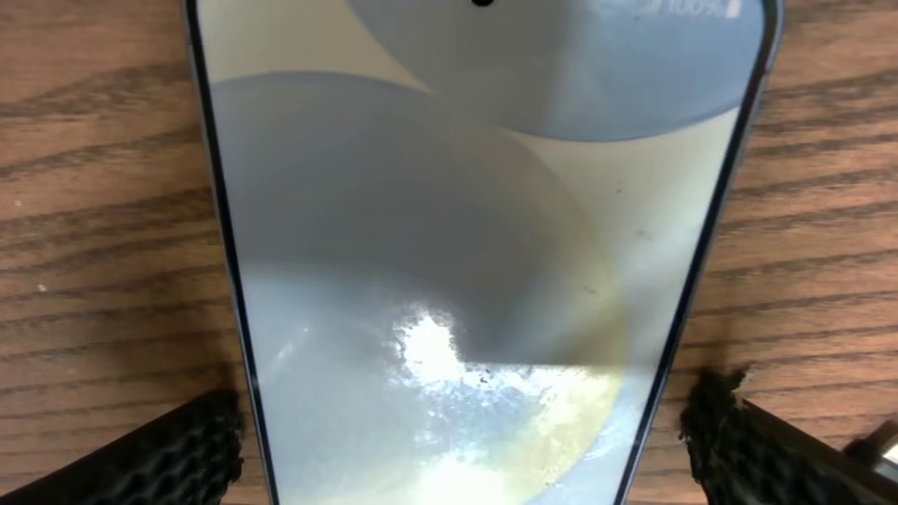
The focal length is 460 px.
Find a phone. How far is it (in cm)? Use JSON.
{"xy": [472, 149], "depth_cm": 7.0}
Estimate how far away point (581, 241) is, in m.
0.077
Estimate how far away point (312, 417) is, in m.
0.095
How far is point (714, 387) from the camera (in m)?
0.093
